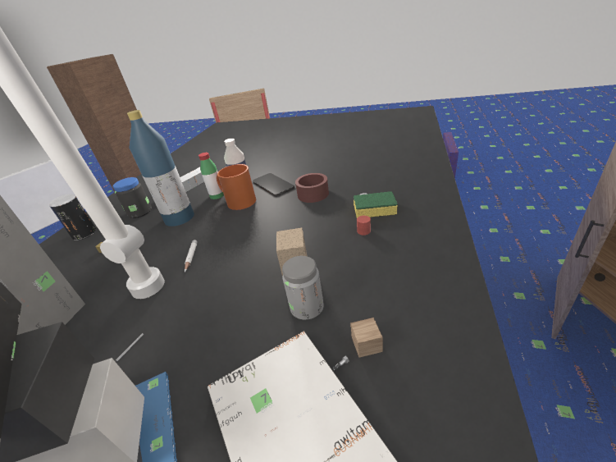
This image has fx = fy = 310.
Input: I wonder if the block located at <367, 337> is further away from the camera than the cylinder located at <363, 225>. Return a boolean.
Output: false
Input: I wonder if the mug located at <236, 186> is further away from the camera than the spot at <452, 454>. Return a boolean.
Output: true
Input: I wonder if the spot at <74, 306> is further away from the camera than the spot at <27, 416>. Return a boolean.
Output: true
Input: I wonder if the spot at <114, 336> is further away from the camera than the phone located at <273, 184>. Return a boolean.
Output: false
